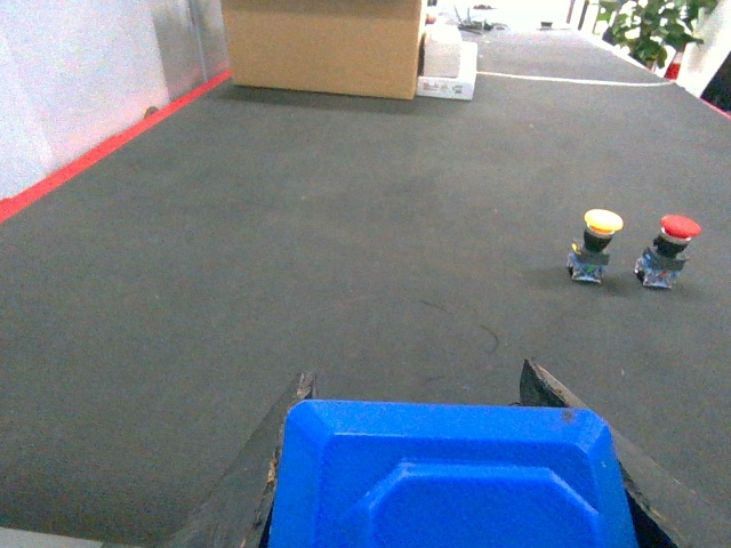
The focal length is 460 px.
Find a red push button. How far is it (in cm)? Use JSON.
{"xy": [681, 227], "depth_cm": 48.7}
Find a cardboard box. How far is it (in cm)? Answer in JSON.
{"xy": [432, 86], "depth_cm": 112.5}
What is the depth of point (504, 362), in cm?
43.0
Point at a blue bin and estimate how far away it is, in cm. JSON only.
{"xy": [377, 474], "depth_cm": 6.1}
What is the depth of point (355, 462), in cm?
6.1
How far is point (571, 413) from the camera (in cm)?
7.3
